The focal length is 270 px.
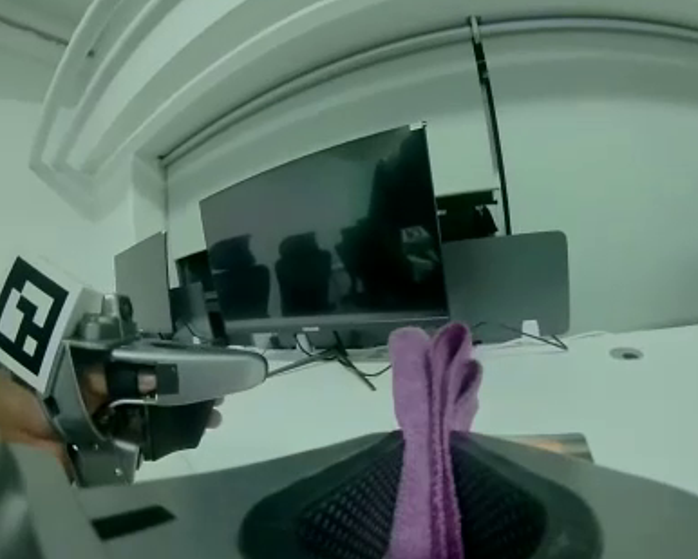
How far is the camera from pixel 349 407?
1.476 feet

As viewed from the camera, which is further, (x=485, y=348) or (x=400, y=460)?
(x=485, y=348)

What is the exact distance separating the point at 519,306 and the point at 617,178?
22.65 inches

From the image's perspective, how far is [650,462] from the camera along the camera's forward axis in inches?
5.21

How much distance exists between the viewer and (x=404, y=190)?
1.505 feet

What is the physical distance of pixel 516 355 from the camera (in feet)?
1.558

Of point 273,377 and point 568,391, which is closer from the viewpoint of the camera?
point 568,391

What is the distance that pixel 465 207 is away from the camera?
80.1 centimetres

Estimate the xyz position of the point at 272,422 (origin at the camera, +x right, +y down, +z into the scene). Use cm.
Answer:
(-14.2, 24.0, 45.2)

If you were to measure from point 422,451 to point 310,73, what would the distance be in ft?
4.130

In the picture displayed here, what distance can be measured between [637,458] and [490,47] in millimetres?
1133

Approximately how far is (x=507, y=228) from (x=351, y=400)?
2.195 feet

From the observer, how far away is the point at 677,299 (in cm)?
46.6

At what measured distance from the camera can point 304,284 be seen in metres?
0.599

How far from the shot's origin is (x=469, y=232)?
2.639 ft

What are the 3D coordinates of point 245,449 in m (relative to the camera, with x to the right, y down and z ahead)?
(-0.171, 0.251, 0.386)

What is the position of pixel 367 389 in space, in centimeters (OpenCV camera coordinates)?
(2.9, 20.8, 49.9)

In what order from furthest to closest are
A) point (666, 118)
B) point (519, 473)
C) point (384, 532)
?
1. point (666, 118)
2. point (384, 532)
3. point (519, 473)

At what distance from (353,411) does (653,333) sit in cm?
66.7

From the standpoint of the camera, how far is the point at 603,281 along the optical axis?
0.601 m

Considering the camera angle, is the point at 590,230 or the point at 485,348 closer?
the point at 485,348

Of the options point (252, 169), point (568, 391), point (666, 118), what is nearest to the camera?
point (568, 391)

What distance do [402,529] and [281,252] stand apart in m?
0.576
